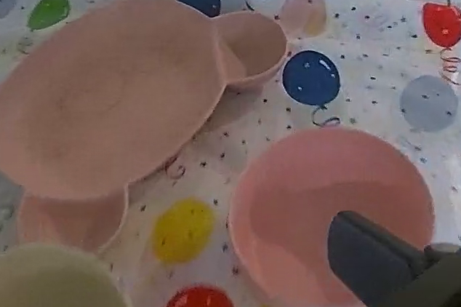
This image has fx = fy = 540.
Ignore everything else; how wide is the large pink plate near (x=101, y=103)? Report lengths in cm. Tell me briefly. Maybe 19.7 cm.
If I'm looking through this camera, how far away is the pink bowl near (x=311, y=176)? Report lengths in cm. Tell me briefly. Roughly 30.8 cm from the viewpoint.
Judging from the image, how far is the pink bowl near (x=311, y=176) from the large pink plate near (x=101, y=103)? Report lengths in cm. Tell me briefly. Roughly 18.3 cm in a straight line.
